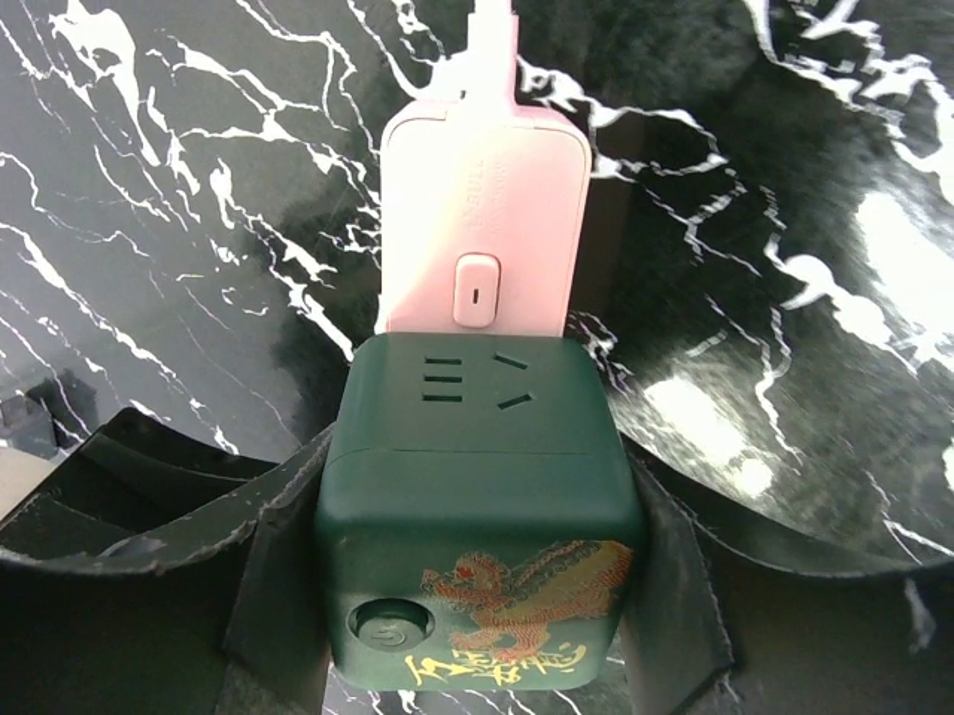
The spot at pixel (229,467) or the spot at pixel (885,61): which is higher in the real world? the spot at pixel (229,467)
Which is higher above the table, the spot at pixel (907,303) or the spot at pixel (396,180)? the spot at pixel (396,180)
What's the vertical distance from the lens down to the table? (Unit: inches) 6.0 inches
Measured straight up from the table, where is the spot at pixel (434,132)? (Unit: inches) 1.8 inches
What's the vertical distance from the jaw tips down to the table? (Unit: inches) 1.7 inches
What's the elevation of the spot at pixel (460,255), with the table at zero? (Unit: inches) 1.6 inches
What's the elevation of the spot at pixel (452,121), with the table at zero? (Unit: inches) 1.7 inches
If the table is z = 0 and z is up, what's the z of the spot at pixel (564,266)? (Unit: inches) 1.3 inches
